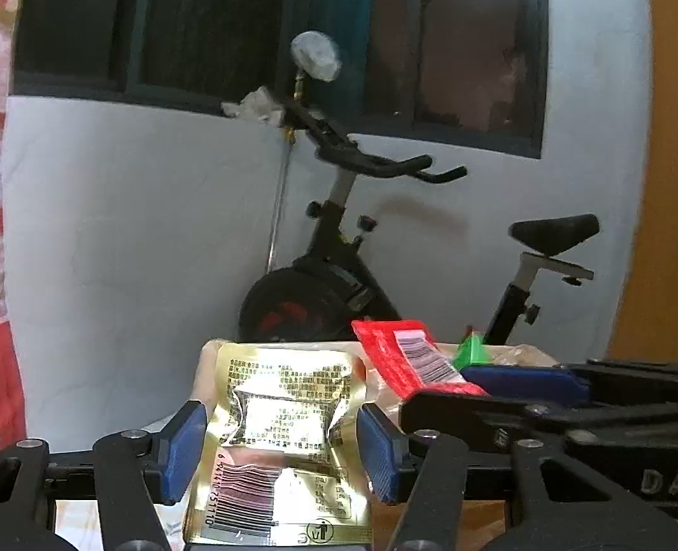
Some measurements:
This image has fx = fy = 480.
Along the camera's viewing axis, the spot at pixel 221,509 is 0.119 m out.
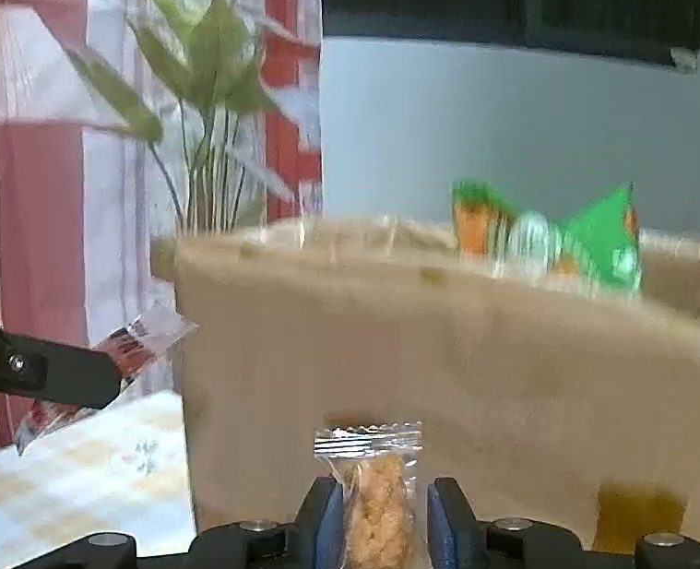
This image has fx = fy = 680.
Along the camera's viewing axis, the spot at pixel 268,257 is 0.269 m out.
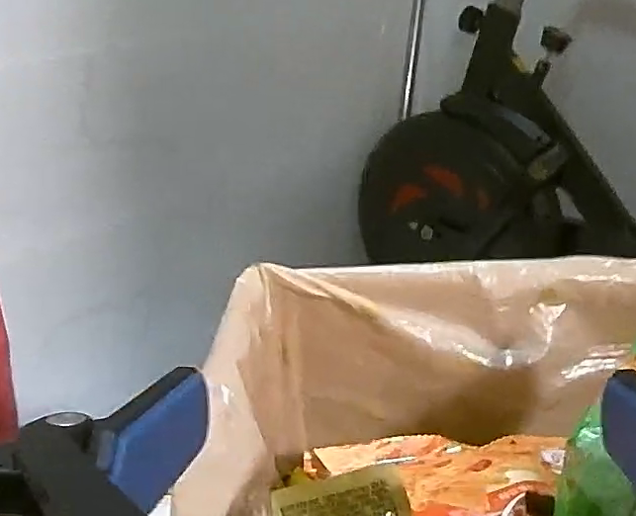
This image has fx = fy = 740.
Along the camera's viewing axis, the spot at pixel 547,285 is 0.336 m out.
